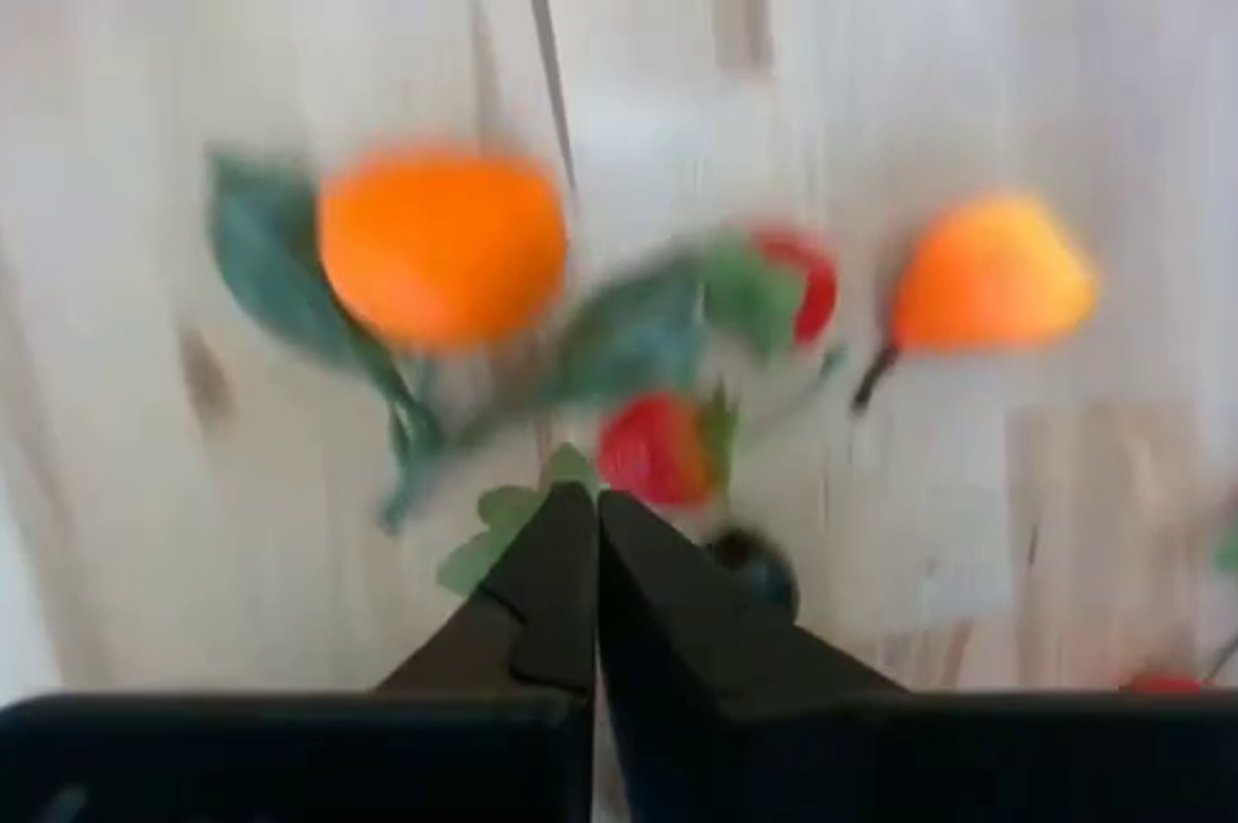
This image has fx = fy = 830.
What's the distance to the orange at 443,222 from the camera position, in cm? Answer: ~13.5 cm
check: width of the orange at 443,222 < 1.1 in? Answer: no
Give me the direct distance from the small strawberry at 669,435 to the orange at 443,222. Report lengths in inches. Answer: ~2.6 in
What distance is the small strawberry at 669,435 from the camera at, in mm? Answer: ~169 mm
